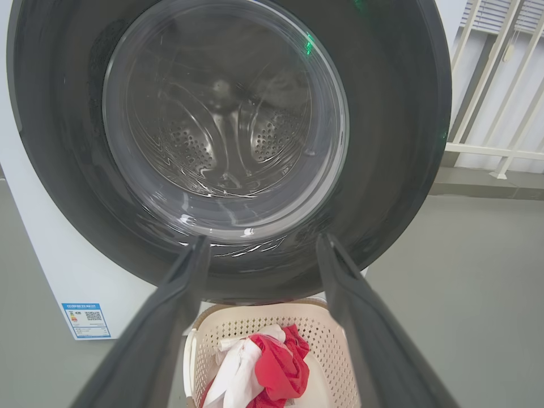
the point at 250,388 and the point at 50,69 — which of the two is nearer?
the point at 50,69

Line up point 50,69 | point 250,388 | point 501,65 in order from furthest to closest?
point 501,65 > point 250,388 > point 50,69

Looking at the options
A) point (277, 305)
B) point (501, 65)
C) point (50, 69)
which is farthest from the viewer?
point (501, 65)

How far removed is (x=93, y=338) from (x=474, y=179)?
1654 millimetres

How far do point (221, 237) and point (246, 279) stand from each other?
76 mm

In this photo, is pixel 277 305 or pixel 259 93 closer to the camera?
pixel 259 93

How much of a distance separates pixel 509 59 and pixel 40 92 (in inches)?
66.04

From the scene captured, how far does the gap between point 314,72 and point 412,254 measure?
0.843 m

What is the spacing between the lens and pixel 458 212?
1281 mm

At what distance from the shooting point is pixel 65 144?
33.0cm

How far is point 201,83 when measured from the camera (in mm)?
361

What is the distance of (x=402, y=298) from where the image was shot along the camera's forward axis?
0.782 meters

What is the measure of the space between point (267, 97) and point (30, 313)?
0.716 metres

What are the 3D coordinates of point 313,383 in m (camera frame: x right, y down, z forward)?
(0.080, 0.347, 0.535)

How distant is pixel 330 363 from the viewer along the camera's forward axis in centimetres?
53.8

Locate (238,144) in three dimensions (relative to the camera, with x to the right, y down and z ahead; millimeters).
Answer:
(-50, -90, 414)

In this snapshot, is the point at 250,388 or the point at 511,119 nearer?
the point at 250,388

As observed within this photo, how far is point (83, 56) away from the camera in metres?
0.288

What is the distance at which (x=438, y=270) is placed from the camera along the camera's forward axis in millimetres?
907

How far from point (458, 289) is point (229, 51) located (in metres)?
0.910

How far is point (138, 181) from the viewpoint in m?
0.401

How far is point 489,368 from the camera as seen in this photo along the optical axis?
24.19 inches

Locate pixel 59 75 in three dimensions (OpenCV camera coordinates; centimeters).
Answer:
(-23.7, -14.3, 28.9)
